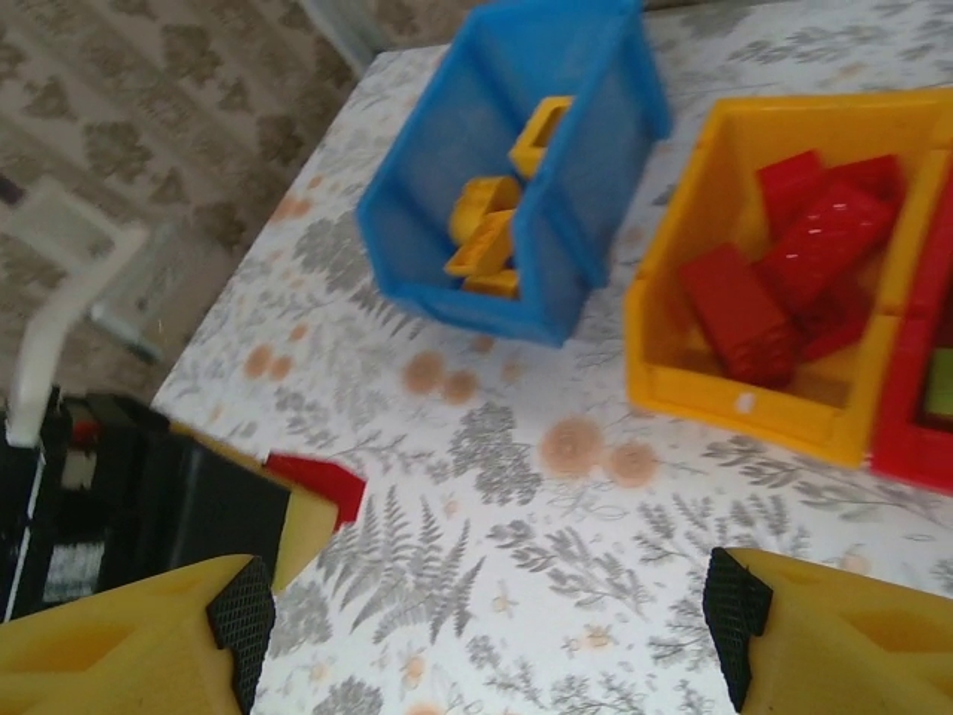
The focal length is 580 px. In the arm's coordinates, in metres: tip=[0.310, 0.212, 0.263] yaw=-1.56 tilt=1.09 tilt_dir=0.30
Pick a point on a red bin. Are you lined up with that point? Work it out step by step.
Red bin: at (909, 449)
Going straight down, the gripper lands at: (738, 675)
Gap right in the picture ≈ 0.095 m
Gap up in the picture ≈ 0.077 m
Picture right, in the arm's axes = (cos(yaw), sin(yaw)) = (cos(-1.56), sin(-1.56)) = (0.011, -1.000)
Picture up, in the arm's axes = (-sin(yaw), cos(yaw)) = (1.000, 0.011)
Move = gap right × picture right + gap up × picture up = 0.095 × (0.011, -1.000) + 0.077 × (1.000, 0.011) = (0.078, -0.094) m
Target = tip + move = (0.310, 0.212) + (0.078, -0.094) = (0.388, 0.118) m
Length of the move = √(0.078² + (-0.094)²) = 0.122 m
Lined up (within 0.02 m)? 0.122 ≥ 0.02, so no
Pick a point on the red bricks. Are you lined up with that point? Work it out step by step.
Red bricks: at (775, 283)
Going straight down, the gripper lands at: (738, 675)
Gap right in the picture ≈ 0.069 m
Gap up in the picture ≈ 0.176 m
Picture right, in the arm's axes = (cos(yaw), sin(yaw)) = (cos(-1.56), sin(-1.56)) = (0.011, -1.000)
Picture up, in the arm's axes = (-sin(yaw), cos(yaw)) = (1.000, 0.011)
Move = gap right × picture right + gap up × picture up = 0.069 × (0.011, -1.000) + 0.176 × (1.000, 0.011) = (0.177, -0.067) m
Target = tip + move = (0.310, 0.212) + (0.177, -0.067) = (0.487, 0.145) m
Length of the move = √(0.177² + (-0.067)²) = 0.189 m
Lined up (within 0.02 m)? 0.189 ≥ 0.02, so no
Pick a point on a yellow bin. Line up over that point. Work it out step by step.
Yellow bin: at (745, 410)
Going straight down, the gripper lands at: (738, 675)
Gap right in the picture ≈ 0.036 m
Gap up in the picture ≈ 0.114 m
Picture right, in the arm's axes = (cos(yaw), sin(yaw)) = (cos(-1.56), sin(-1.56)) = (0.011, -1.000)
Picture up, in the arm's axes = (-sin(yaw), cos(yaw)) = (1.000, 0.011)
Move = gap right × picture right + gap up × picture up = 0.036 × (0.011, -1.000) + 0.114 × (1.000, 0.011) = (0.114, -0.035) m
Target = tip + move = (0.310, 0.212) + (0.114, -0.035) = (0.424, 0.177) m
Length of the move = √(0.114² + (-0.035)²) = 0.119 m
Already lined up (within 0.02 m)? 0.119 ≥ 0.02, so no
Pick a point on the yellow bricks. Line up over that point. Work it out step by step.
Yellow bricks: at (484, 233)
Going straight down, the gripper lands at: (738, 675)
Gap right in the picture ≈ -0.105 m
Gap up in the picture ≈ 0.299 m
Picture right, in the arm's axes = (cos(yaw), sin(yaw)) = (cos(-1.56), sin(-1.56)) = (0.011, -1.000)
Picture up, in the arm's axes = (-sin(yaw), cos(yaw)) = (1.000, 0.011)
Move = gap right × picture right + gap up × picture up = -0.105 × (0.011, -1.000) + 0.299 × (1.000, 0.011) = (0.298, 0.108) m
Target = tip + move = (0.310, 0.212) + (0.298, 0.108) = (0.608, 0.320) m
Length of the move = √(0.298² + 0.108²) = 0.317 m
Already lined up (within 0.02 m)? 0.317 ≥ 0.02, so no
